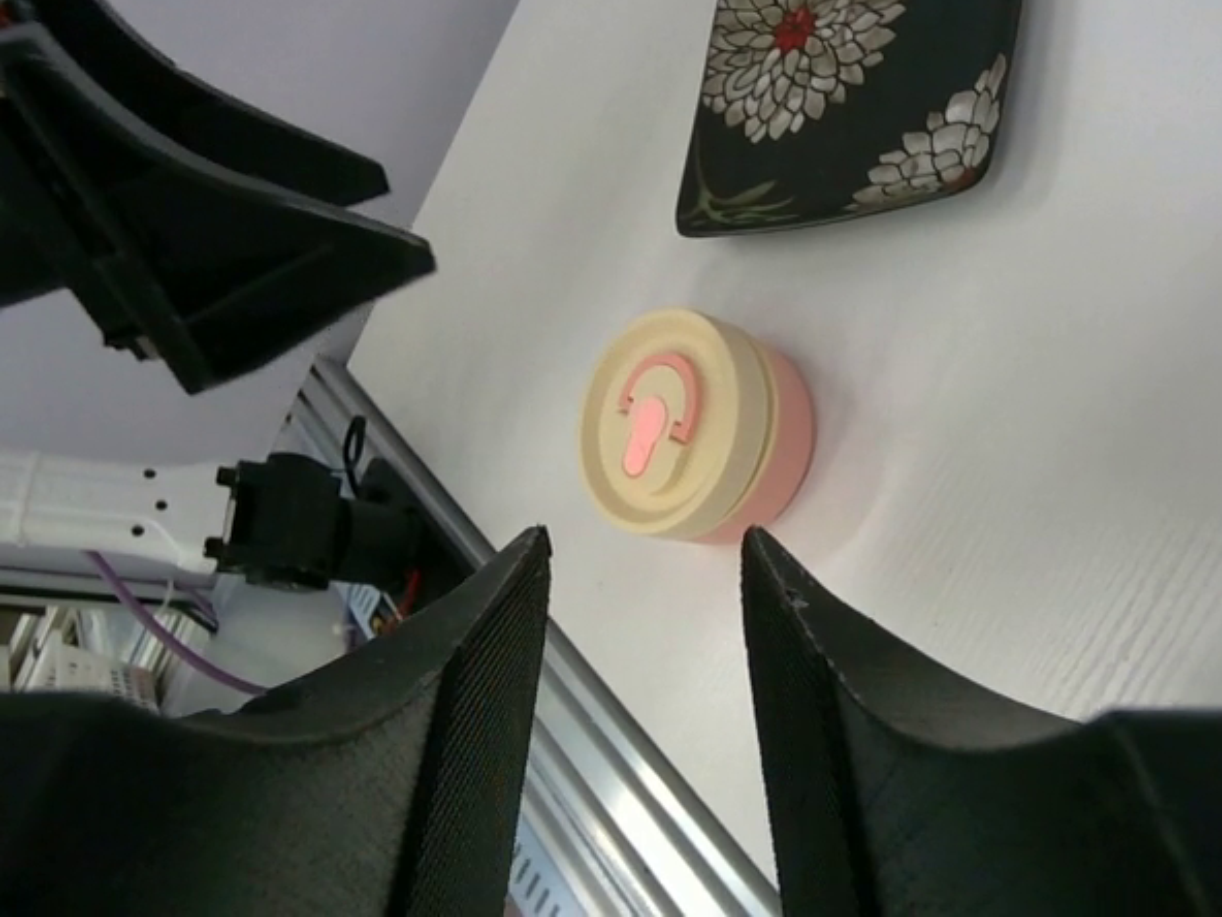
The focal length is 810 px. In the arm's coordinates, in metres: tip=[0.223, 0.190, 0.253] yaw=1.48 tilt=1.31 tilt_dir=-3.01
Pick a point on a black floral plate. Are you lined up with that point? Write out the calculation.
Black floral plate: at (859, 50)
Where the gripper would land if it went straight down: (1037, 640)
Offset right in the image ≈ -0.038 m
Offset up in the image ≈ 0.318 m
Image right, in the arm's axes = (cos(yaw), sin(yaw)) = (cos(1.48), sin(1.48)) = (0.091, 0.996)
Image up, in the arm's axes = (-sin(yaw), cos(yaw)) = (-0.996, 0.091)
Move = offset right × image right + offset up × image up = -0.038 × (0.091, 0.996) + 0.318 × (-0.996, 0.091) = (-0.320, -0.009) m
Goal = tip + move = (0.223, 0.190) + (-0.320, -0.009) = (-0.097, 0.181) m
Distance to move = √((-0.320)² + (-0.009)²) = 0.320 m
Lined up (within 0.02 m)? 0.320 ≥ 0.02, so no
